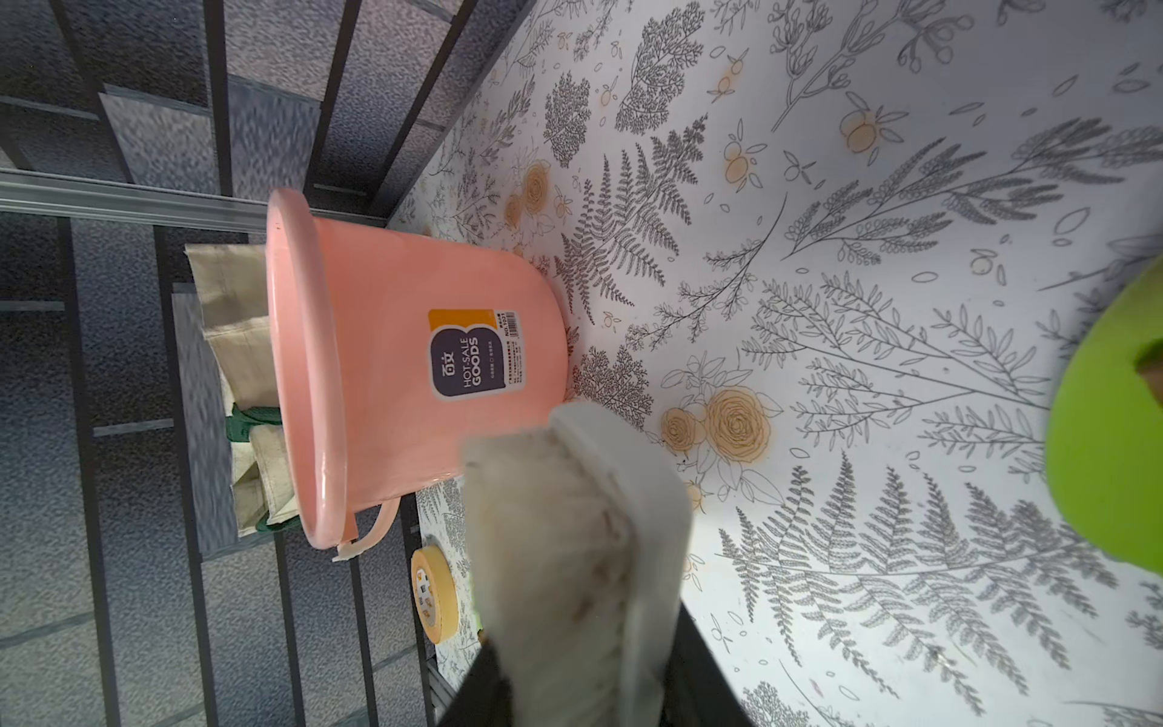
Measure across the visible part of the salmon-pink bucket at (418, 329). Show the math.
Real span ≈ 25.3 cm
Edge pixels: (277, 378), (565, 341)
Span in pixels = sqrt((565 - 277)^2 + (378 - 341)^2) = 290 px
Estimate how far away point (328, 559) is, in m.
0.642
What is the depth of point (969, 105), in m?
0.146
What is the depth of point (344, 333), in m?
0.204
